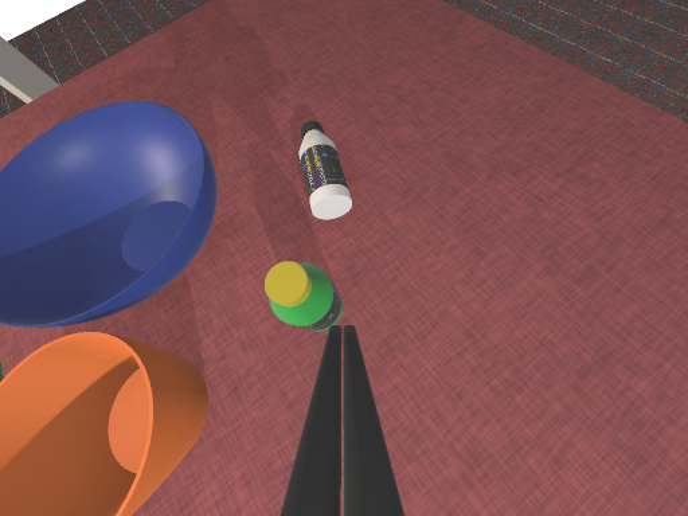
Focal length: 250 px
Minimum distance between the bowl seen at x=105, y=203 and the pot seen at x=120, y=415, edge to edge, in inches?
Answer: 0.4
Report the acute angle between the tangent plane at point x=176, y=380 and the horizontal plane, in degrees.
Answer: 78
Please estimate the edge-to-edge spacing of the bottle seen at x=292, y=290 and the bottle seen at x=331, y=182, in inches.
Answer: 3.1
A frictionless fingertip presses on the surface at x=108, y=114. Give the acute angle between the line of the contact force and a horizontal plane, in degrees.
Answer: 7
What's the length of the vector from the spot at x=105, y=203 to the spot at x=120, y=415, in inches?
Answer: 10.3
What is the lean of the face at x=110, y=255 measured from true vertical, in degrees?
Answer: 59
